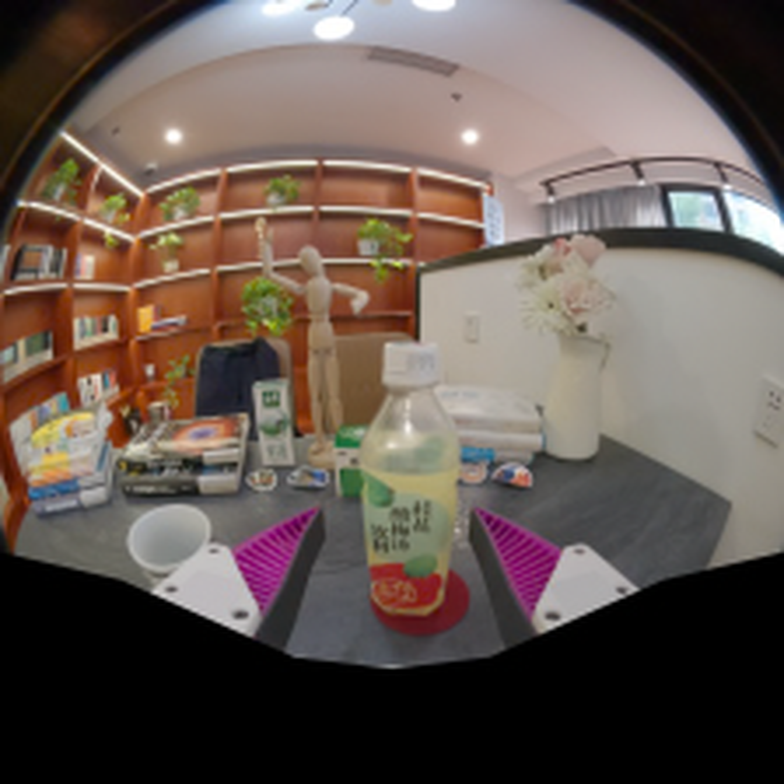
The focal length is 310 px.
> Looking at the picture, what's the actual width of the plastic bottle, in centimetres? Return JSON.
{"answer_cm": 5.0}
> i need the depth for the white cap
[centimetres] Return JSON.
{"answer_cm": 15.7}
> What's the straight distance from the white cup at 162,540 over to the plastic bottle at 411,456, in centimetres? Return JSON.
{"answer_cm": 22.1}
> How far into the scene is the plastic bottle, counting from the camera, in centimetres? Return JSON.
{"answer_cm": 15.3}
